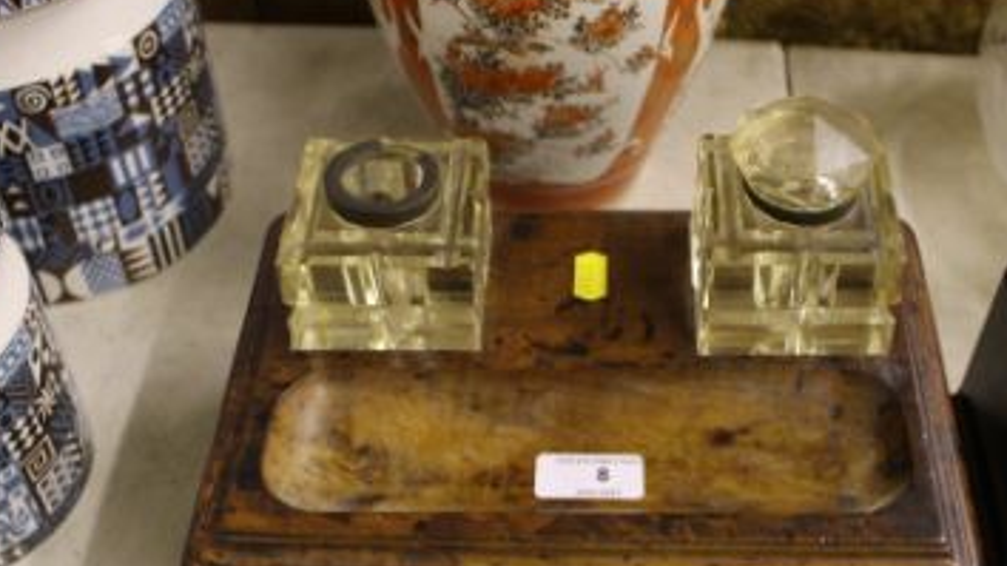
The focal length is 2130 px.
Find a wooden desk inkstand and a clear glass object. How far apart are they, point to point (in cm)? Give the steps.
Wooden desk inkstand: pixel (590, 459), depth ≈ 81.7 cm
Clear glass object: pixel (795, 237), depth ≈ 82.5 cm
Offset across the image ≈ 11.7 cm
Depth offset = 82.5 − 81.7 = 0.8 cm
Straight-line distance = √(offset across the image² + depth offset²) = √(11.7² + 0.8²) = 11.7 cm
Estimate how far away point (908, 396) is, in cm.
82.7
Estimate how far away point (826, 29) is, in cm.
114.6
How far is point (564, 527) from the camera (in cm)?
78.5
